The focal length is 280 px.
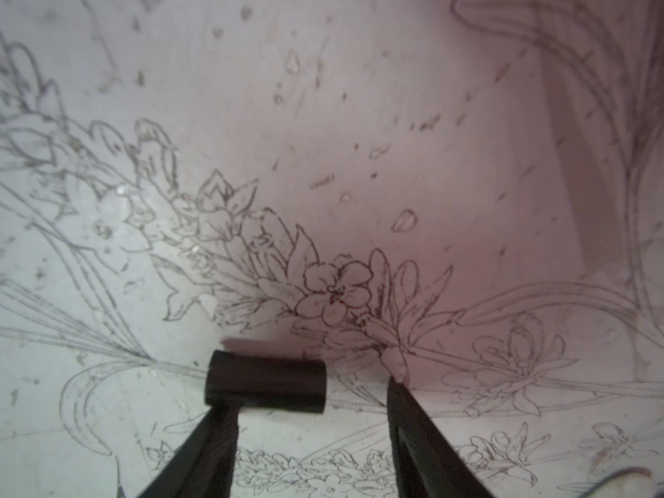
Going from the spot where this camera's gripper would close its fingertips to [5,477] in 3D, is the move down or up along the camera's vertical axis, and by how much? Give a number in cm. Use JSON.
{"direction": "down", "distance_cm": 3.3}

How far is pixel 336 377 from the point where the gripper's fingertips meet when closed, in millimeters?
12

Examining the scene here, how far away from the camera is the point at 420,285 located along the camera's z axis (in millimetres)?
84

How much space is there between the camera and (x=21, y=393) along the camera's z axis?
83 mm

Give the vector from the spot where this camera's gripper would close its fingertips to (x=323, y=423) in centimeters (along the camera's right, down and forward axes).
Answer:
(0.4, 1.2, 1.1)

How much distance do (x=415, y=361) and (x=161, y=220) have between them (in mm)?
87

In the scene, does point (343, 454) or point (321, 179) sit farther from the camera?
point (343, 454)

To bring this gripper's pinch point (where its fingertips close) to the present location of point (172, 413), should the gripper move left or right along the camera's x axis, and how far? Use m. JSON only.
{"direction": "left", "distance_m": 0.048}

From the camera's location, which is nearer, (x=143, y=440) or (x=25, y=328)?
(x=25, y=328)

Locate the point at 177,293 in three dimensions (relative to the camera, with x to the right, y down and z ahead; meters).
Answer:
(-0.043, 0.011, 0.075)

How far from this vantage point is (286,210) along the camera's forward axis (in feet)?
0.226

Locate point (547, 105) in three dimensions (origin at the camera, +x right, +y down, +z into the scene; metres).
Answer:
(0.048, -0.030, 0.066)

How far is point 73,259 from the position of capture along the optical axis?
0.221 ft

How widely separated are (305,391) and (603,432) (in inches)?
5.24

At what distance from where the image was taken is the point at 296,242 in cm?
7.3

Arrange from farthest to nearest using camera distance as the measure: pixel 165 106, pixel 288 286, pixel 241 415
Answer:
pixel 241 415, pixel 288 286, pixel 165 106

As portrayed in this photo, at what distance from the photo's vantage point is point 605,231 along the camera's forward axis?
8.3 centimetres

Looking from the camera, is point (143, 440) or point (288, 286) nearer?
point (288, 286)

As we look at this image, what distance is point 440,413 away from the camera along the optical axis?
0.111 meters

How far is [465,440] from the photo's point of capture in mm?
120

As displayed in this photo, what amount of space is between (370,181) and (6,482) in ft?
0.558

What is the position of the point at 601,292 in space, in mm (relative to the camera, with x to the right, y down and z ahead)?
(83, 12, 93)

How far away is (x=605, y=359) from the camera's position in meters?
0.107

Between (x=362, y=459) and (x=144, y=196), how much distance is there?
122mm

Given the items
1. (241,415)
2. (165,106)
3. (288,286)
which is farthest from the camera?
(241,415)

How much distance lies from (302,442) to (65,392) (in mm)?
82
